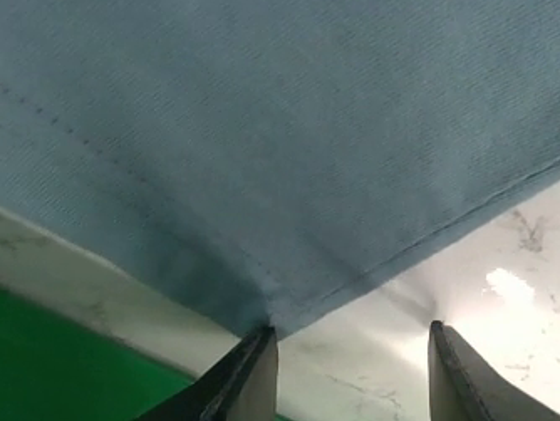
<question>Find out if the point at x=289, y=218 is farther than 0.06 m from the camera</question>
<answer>yes</answer>
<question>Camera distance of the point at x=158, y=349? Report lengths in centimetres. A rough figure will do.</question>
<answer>16 cm</answer>
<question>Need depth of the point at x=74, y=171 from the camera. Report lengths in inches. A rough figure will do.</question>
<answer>5 in</answer>
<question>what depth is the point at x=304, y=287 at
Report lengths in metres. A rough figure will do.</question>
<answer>0.14 m</answer>
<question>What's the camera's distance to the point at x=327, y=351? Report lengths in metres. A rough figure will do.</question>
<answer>0.16 m</answer>
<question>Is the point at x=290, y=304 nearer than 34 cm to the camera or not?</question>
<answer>yes</answer>
